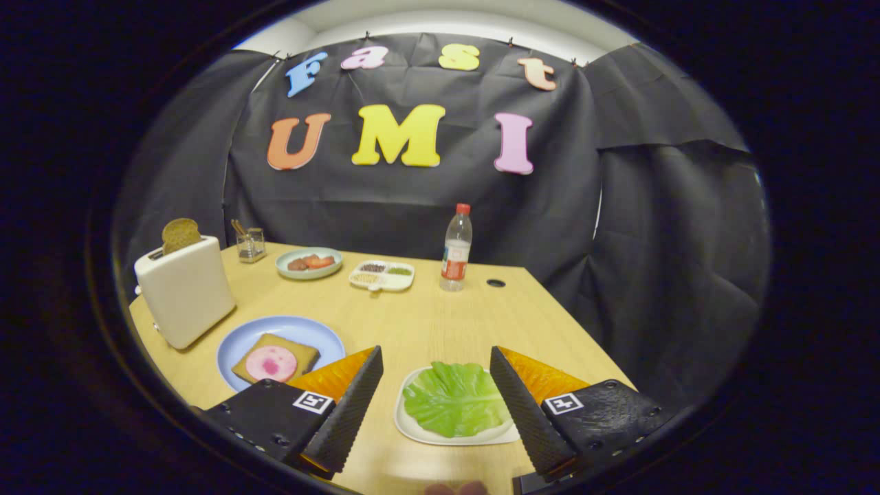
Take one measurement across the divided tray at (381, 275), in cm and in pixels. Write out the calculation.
Actual span ≈ 17.7 cm
Opposite edges: (348, 276), (414, 276)
Span in pixels = 414 − 348 = 66 px
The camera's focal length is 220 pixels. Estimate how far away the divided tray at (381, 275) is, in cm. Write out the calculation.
Depth = focal length × actual span ÷ span in pixels = 220 × 17.7 ÷ 66 = 59.0 cm
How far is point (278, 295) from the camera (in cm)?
39.6
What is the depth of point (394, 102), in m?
0.70
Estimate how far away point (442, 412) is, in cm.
18.5
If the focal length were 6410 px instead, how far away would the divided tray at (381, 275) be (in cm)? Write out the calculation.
Depth = focal length × actual span ÷ span in pixels = 6410 × 17.7 ÷ 66 = 1719.0 cm
